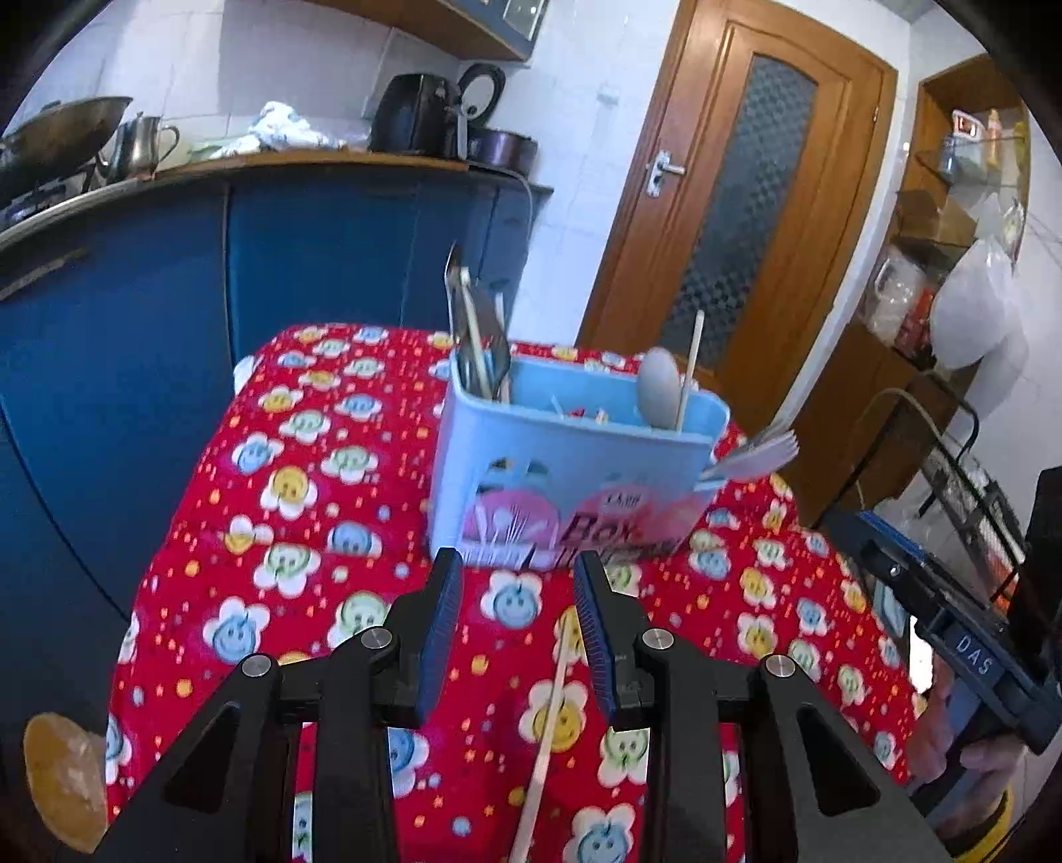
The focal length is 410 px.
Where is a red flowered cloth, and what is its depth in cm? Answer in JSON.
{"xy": [293, 544], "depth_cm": 21.8}
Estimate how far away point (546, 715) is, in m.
0.177
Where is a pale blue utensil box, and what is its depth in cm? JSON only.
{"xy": [532, 486], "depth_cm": 20.9}
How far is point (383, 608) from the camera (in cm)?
20.4
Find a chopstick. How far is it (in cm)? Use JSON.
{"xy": [539, 777], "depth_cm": 14.8}
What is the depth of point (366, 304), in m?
0.772
